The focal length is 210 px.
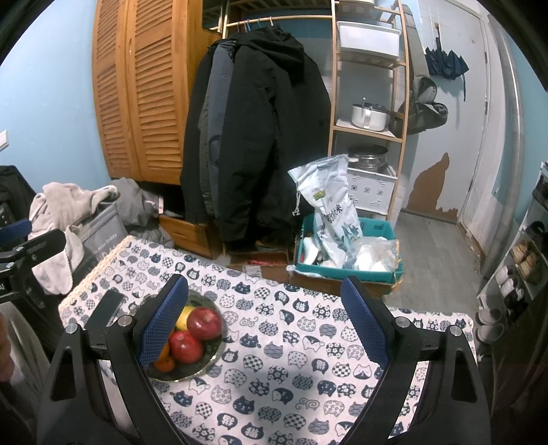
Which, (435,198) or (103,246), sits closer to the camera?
(103,246)

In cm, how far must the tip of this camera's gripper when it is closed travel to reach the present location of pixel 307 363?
34.4

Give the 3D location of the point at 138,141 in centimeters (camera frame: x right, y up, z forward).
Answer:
(-60.4, 38.5, 83.1)

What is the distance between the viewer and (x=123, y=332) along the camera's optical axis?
6.1cm

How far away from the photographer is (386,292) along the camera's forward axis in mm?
597

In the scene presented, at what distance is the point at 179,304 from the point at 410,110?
92.1 centimetres

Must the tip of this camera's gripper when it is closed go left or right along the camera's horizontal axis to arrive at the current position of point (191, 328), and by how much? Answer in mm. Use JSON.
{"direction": "left", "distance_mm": 138}

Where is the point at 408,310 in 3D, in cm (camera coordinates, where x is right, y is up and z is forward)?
(35.7, -22.1, 40.2)

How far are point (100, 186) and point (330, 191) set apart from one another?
51.87 inches

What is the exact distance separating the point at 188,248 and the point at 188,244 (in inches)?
1.01

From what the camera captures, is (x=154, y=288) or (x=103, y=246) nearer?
(x=154, y=288)

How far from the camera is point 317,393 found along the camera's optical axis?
0.297 m

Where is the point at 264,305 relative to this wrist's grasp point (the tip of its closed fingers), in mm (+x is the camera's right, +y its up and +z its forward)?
(-3, -156, 329)

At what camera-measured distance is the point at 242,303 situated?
0.466m

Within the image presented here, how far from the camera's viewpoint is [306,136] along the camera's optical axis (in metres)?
0.672

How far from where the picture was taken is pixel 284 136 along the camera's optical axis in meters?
0.616

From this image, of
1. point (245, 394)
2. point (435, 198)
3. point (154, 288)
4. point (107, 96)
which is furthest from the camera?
point (435, 198)

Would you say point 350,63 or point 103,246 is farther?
point 350,63

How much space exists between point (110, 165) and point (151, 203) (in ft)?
1.480

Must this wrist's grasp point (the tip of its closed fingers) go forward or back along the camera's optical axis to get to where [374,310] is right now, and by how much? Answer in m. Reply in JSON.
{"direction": "back", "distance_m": 0.052}

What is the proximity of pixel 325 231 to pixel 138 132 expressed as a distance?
923 mm

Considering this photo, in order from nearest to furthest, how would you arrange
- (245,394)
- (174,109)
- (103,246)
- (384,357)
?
(384,357) < (245,394) < (103,246) < (174,109)

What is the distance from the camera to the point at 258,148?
61.2 centimetres

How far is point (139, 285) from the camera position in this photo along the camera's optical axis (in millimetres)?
520

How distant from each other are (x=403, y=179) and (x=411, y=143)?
0.207 metres

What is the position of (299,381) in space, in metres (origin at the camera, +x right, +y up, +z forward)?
(0.066, -0.309, 0.320)

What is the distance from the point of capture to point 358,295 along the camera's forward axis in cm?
9.0
